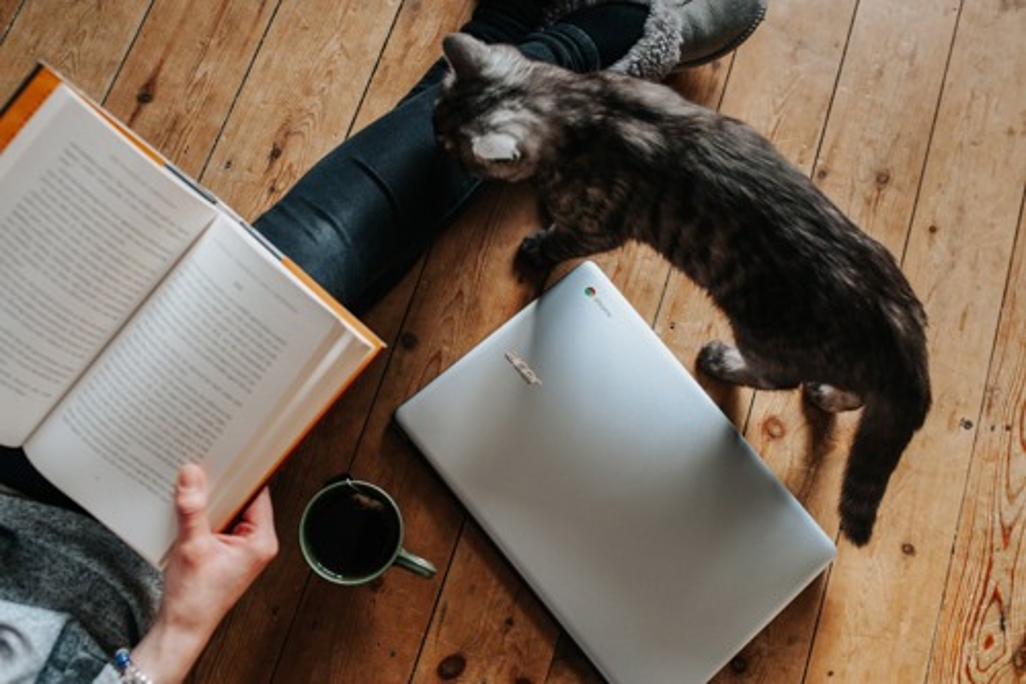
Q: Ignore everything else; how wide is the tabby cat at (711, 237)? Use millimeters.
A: Just about 114 millimeters.
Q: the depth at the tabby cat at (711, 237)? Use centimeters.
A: It's about 99.7 centimeters away.
